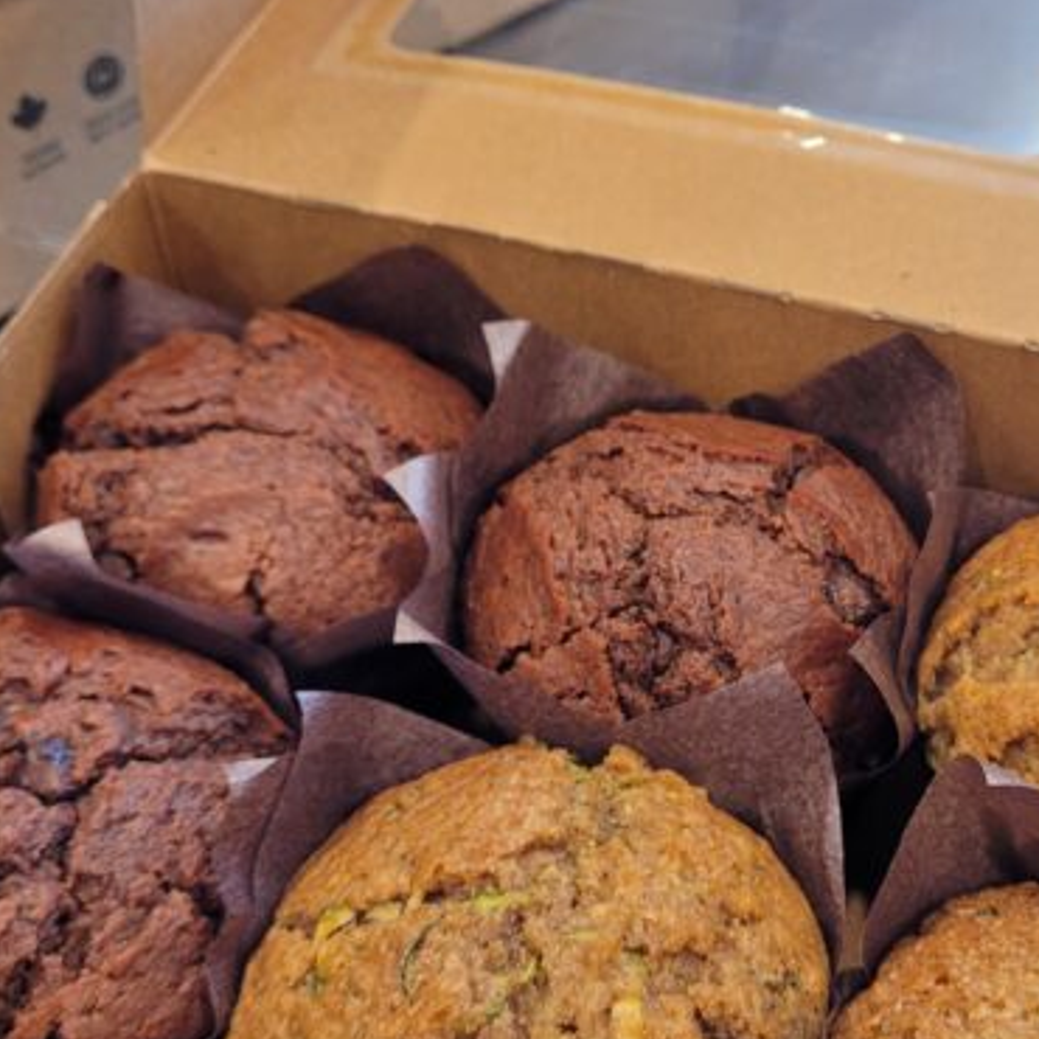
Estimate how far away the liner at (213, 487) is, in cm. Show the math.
Opposite edges: (43, 421), (427, 543)
Actual size ≈ 8.2 cm
Size in the image = sqrt((427 - 43)^2 + (543 - 421)^2) = 403 px
Focal length ≈ 1690 px
Distance = focal length * actual size / size in the image = 1690 * 8.2 / 403 = 34.4 cm
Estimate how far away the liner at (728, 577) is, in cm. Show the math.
Opposite edges: (400, 479), (965, 479)
Actual size ≈ 11.0 cm
Size in the image = 965 - 400 = 565 px
Distance = focal length * actual size / size in the image = 1690 * 11.0 / 565 = 32.9 cm
